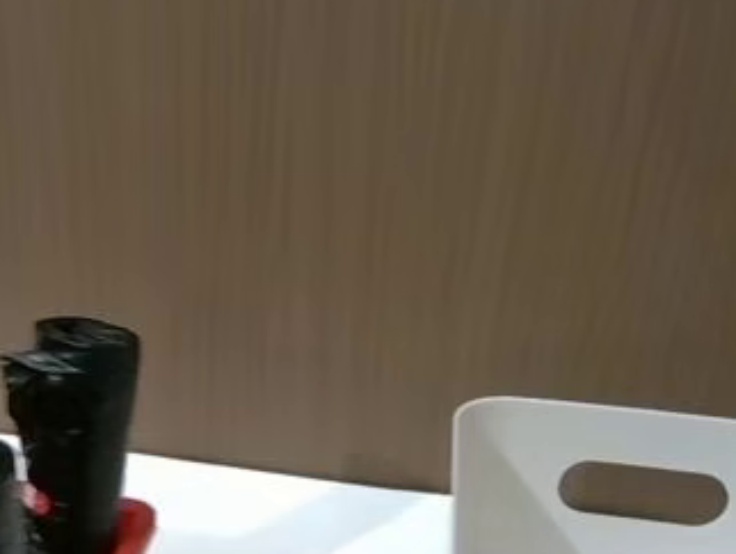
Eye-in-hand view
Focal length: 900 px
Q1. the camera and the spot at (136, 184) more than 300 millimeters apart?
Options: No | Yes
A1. Yes

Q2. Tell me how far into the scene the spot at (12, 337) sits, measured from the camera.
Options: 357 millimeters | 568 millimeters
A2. 568 millimeters

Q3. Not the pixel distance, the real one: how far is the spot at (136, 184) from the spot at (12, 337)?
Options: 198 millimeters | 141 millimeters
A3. 141 millimeters

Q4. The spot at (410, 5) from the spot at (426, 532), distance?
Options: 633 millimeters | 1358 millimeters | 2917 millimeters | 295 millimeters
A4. 295 millimeters

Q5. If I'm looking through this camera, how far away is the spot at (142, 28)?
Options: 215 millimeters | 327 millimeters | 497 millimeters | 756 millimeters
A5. 497 millimeters

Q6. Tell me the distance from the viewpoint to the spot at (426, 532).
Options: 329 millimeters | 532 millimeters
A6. 532 millimeters

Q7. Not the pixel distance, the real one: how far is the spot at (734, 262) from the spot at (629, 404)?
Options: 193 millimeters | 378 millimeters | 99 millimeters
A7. 99 millimeters

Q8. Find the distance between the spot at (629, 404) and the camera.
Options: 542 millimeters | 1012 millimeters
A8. 542 millimeters

